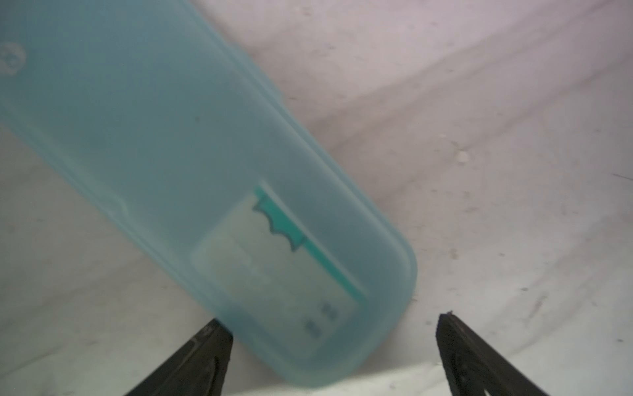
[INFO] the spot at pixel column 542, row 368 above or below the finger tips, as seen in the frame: below
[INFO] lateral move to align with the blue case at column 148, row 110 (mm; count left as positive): 72
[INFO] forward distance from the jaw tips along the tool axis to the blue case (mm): 33
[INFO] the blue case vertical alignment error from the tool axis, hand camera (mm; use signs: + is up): 77
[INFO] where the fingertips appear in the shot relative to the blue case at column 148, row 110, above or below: below
